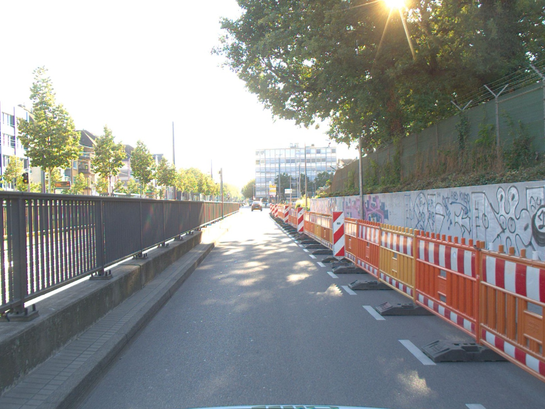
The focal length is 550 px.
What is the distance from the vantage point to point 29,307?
483cm

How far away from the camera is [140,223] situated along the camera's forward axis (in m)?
9.45

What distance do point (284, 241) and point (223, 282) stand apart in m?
11.1

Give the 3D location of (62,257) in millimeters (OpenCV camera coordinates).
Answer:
(-2130, 512, 5558)

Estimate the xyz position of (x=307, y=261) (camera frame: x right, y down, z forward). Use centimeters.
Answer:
(90, 140, 1421)

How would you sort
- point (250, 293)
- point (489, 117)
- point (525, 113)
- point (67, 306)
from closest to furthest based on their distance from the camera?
point (67, 306), point (250, 293), point (525, 113), point (489, 117)

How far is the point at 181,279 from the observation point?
1003 cm

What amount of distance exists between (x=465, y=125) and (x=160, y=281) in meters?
11.5

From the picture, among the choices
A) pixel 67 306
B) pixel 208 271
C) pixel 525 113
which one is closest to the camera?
pixel 67 306

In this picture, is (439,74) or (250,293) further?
(439,74)

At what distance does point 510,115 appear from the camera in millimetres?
14059

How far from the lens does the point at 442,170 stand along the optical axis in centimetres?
1885

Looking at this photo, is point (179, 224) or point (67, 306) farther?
point (179, 224)

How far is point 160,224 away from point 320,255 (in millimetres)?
5627

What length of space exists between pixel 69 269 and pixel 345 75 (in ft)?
47.6

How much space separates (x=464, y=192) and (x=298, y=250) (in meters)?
6.02

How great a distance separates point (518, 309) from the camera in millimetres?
4880

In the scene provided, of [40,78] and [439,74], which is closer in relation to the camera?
[439,74]

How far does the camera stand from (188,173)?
241ft

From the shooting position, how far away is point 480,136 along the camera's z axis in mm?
16015

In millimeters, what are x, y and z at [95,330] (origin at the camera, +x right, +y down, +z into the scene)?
(-1867, 1265, 5798)

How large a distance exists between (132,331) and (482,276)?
12.2 ft

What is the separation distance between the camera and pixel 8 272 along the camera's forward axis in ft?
14.0
